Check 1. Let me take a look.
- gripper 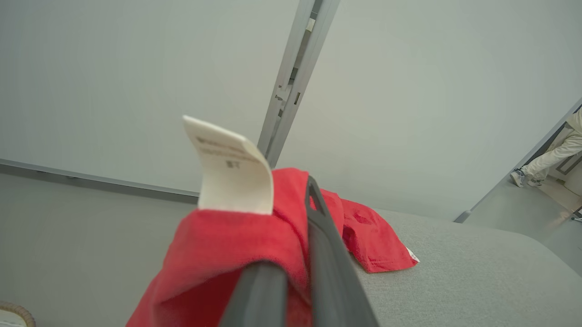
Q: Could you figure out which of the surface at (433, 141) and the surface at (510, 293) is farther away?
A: surface at (433, 141)
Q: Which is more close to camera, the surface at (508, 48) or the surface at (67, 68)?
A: surface at (67, 68)
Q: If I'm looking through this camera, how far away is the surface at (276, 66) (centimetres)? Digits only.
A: 59.1
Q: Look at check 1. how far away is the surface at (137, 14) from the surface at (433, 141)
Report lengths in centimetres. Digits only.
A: 93.4
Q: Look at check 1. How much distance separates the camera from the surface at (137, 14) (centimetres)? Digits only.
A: 47.9
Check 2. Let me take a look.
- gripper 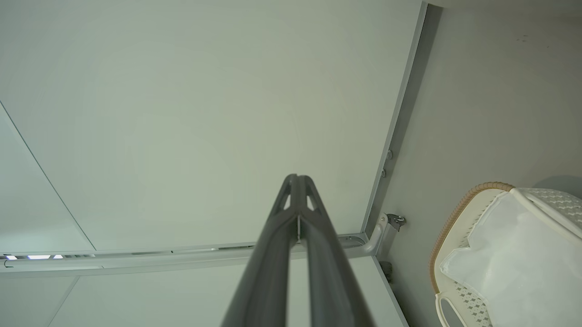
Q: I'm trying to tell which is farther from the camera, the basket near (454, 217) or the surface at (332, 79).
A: surface at (332, 79)
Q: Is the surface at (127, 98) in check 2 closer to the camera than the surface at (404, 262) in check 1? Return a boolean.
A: False
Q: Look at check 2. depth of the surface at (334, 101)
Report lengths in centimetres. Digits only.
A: 70.1
